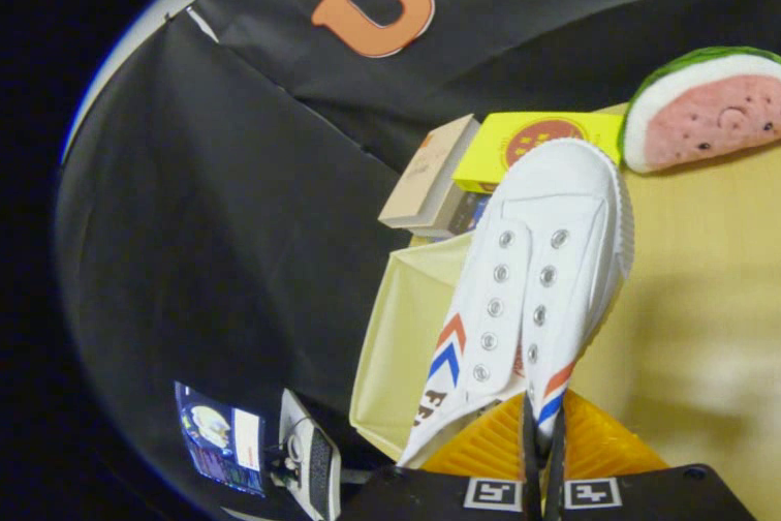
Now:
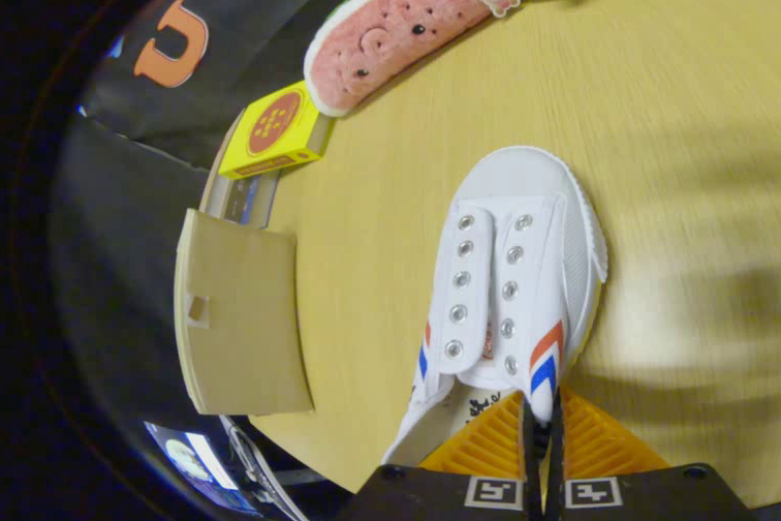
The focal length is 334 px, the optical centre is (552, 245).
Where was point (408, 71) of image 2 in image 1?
[732, 156]
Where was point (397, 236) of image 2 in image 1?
[763, 309]
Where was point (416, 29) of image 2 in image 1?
[767, 126]
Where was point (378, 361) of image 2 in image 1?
[728, 409]
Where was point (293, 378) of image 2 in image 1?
hidden
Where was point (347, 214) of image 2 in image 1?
[685, 275]
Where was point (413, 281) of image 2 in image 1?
out of view
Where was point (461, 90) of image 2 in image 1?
out of view
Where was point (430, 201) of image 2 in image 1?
out of view
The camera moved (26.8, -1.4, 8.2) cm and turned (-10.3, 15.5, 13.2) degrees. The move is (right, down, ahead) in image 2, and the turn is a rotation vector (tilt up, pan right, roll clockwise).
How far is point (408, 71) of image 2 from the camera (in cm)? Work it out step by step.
Same point in image 1: (732, 156)
Lens distortion: too large to triangulate
Estimated depth ≈ 32.5 cm
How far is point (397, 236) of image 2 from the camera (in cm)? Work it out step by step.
Same point in image 1: (763, 309)
Lens distortion: too large to triangulate
Estimated depth ≈ 26.0 cm
